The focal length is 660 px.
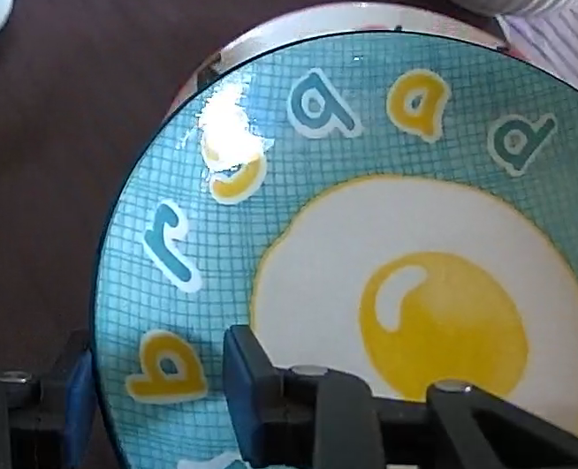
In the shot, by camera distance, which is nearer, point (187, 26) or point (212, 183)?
point (212, 183)

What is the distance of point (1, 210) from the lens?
21.7 centimetres

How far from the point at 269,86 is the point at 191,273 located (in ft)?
0.200

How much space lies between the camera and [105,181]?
23.2cm

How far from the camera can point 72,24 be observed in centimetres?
25.6

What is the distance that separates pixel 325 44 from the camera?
198 mm

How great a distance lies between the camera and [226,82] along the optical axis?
0.184 m

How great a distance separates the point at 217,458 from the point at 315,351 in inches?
1.82

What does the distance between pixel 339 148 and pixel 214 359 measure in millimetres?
78

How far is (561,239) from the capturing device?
0.205 m

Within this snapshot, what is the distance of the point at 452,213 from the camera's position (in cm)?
20.7

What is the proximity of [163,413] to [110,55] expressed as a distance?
0.541ft

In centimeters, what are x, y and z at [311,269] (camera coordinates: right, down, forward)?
(0.7, 1.0, 18.9)

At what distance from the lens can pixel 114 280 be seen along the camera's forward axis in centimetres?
15.1

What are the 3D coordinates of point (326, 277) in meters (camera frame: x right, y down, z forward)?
(0.011, 0.012, 0.190)

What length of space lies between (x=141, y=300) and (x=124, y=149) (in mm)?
100

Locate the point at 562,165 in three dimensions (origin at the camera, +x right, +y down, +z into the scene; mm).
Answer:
(93, -21, 209)

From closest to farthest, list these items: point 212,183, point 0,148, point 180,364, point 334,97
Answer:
point 180,364, point 212,183, point 334,97, point 0,148

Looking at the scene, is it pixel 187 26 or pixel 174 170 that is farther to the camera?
pixel 187 26

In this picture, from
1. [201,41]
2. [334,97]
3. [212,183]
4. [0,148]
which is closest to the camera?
[212,183]

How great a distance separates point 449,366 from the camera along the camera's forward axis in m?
0.186

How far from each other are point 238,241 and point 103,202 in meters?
0.070

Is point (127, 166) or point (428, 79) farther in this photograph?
point (127, 166)
